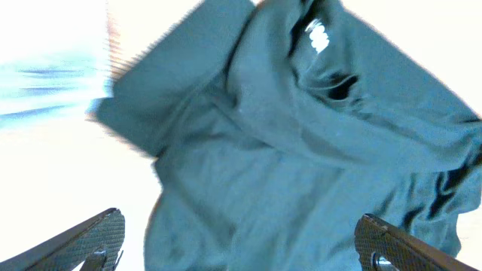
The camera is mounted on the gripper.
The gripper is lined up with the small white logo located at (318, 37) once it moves 3 inches right and 2 inches up.
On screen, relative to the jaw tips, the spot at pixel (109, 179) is higher.
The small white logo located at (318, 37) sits 11 inches from the camera.
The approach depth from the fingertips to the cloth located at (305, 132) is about 8 inches.
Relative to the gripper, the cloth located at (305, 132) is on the right.
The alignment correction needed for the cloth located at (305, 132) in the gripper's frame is 3 inches right and 2 inches down.
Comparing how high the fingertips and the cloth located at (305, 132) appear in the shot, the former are lower.
